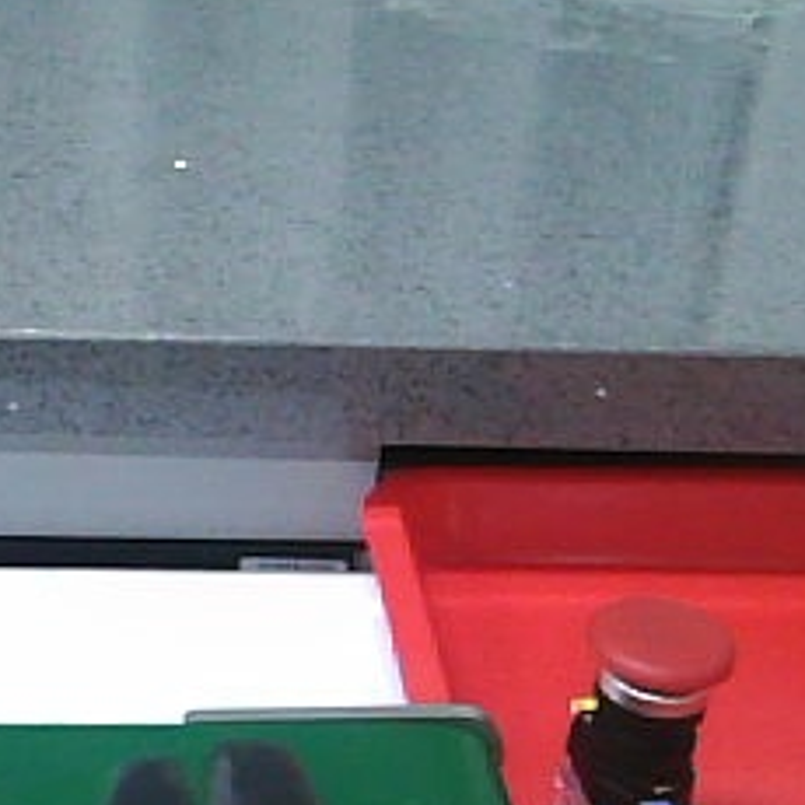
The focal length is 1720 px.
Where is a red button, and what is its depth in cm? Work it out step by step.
Pixel: (666, 649)
Edge pixels: (589, 628), (732, 663)
Span in the image = √((732 − 589)² + (663 − 628)²) = 147 px
True span ≈ 3.7 cm
Depth = focal length × true span ÷ span in the image = 1720 × 3.7 ÷ 147 = 43.3 cm
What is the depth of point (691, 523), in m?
0.612
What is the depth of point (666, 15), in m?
0.957
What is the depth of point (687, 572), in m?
0.620
